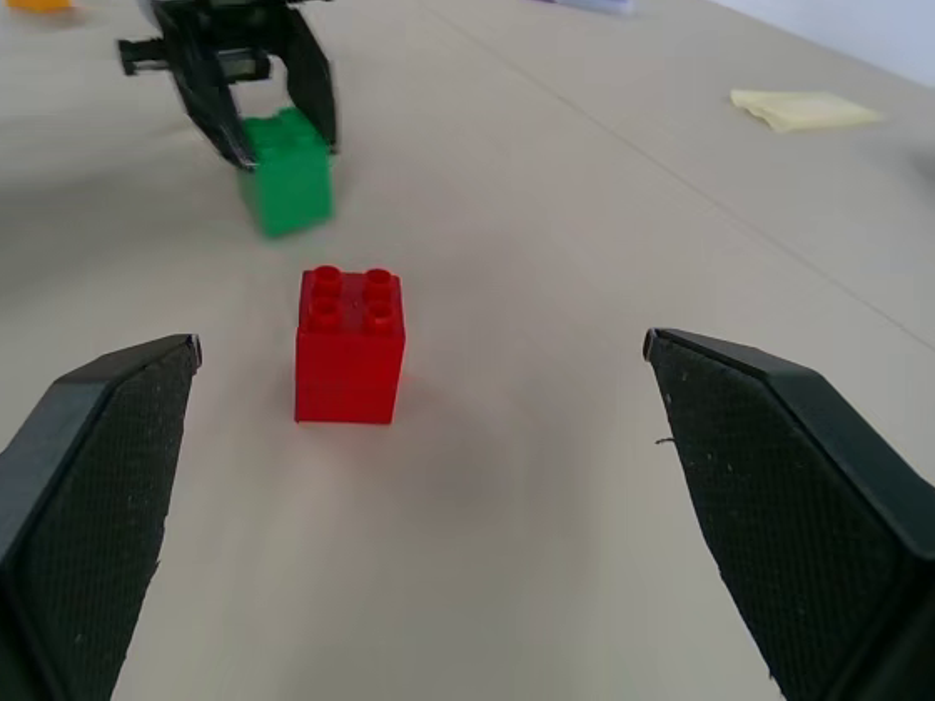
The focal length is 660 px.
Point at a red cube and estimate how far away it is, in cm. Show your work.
Location: (351, 341)
Edges: (346, 423), (353, 273)
Span in the image = sqrt((353 - 346)^2 + (423 - 273)^2) = 150 px
Physical span ≈ 4.7 cm
Depth = focal length * physical span / span in the image = 660 * 4.7 / 150 = 20.7 cm
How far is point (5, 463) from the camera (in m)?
0.064
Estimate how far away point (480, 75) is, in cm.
46.9
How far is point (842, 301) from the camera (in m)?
0.289
